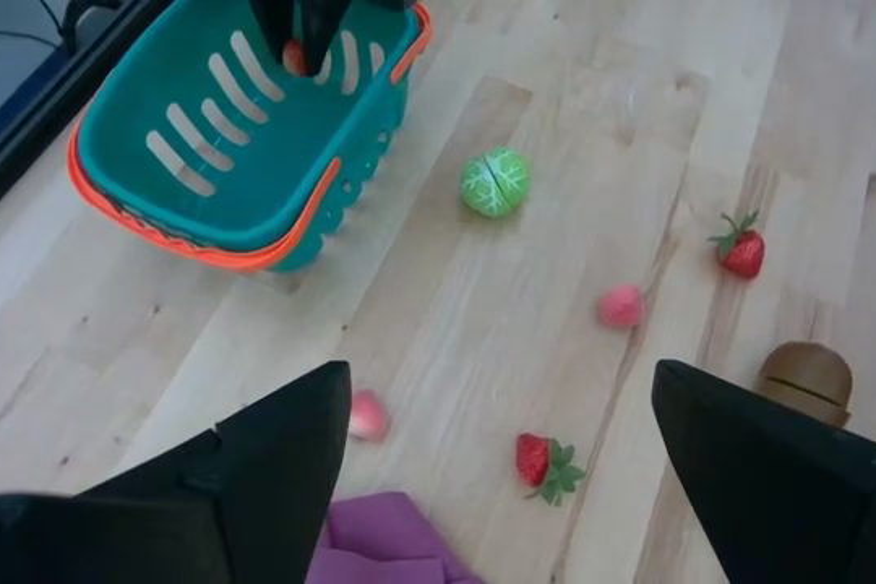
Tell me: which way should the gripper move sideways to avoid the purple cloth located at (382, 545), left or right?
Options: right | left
right

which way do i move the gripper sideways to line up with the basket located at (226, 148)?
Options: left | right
left

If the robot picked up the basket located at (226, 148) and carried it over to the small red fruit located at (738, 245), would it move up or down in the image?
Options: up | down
down

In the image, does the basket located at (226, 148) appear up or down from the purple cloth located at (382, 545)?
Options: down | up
up

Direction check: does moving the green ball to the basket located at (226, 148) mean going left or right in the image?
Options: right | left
left

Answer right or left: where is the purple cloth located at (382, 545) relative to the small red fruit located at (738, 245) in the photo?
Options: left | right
left

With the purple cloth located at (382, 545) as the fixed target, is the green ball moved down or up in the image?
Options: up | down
down

